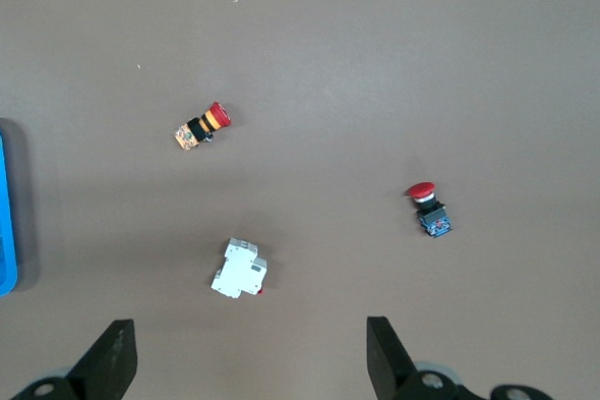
The TCP must translate sideways to align with the white breaker, by 33 mm to the left.
Measured from the camera, the white breaker is 576 mm away.
